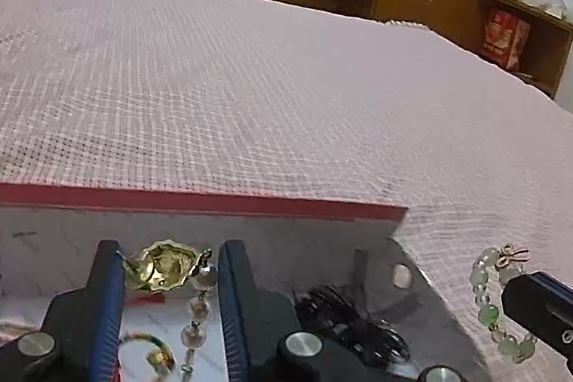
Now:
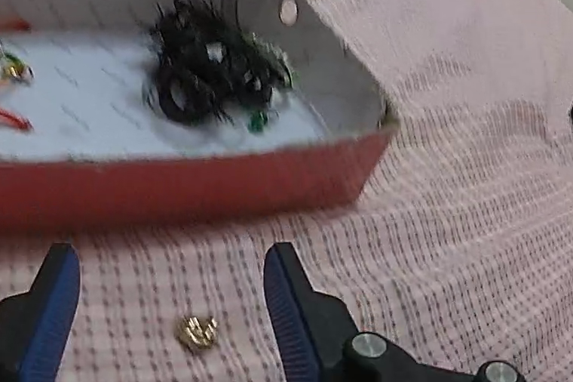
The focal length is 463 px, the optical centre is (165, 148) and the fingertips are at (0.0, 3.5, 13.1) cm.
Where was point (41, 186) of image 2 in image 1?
out of view
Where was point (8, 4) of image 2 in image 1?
[145, 277]
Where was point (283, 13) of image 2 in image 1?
[397, 278]
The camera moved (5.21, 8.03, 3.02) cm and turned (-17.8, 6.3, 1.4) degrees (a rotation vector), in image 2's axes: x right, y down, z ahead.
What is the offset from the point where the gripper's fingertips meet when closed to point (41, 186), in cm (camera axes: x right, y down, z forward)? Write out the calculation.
Same point in image 1: out of view, so can't triangulate
Depth by eye: about 14.5 cm
Right of the camera = (x - centre x) * depth / focal length = (41 - 165) * 14.5 / 463 = -3.9 cm
Down from the camera = (y - centre y) * depth / focal length = (186 - 148) * 14.5 / 463 = 1.2 cm
Offset = (right, down, depth) - fingertips = (-3.9, 1.2, 14.5) - (0.0, 3.5, 13.1) = (-3.9, -2.3, 1.4) cm
If I closed now, would that point be between the fingertips? no
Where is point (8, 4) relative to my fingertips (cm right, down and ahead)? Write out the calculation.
Same point in image 1: (145, 277)
Lens distortion: too large to triangulate
Depth by eye: about 25.9 cm
Right of the camera: about -9.5 cm
Down from the camera: about -8.7 cm
Offset = (right, down, depth) - fingertips = (-9.5, -8.7, 25.9) - (0.0, 3.5, 13.1) = (-9.5, -12.2, 12.8) cm
If I closed now, would that point be between the fingertips? no
